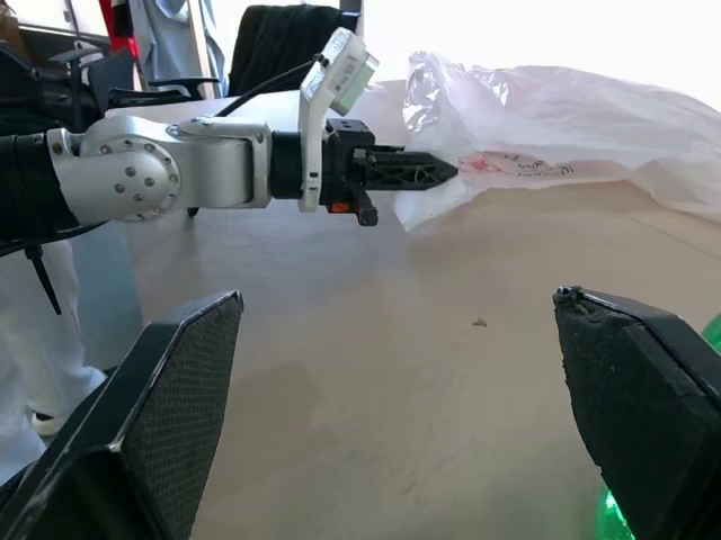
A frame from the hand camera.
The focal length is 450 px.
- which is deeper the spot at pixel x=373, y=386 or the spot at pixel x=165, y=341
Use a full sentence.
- Of the spot at pixel x=373, y=386 and the spot at pixel x=165, y=341, the one with the larger depth is the spot at pixel x=373, y=386.
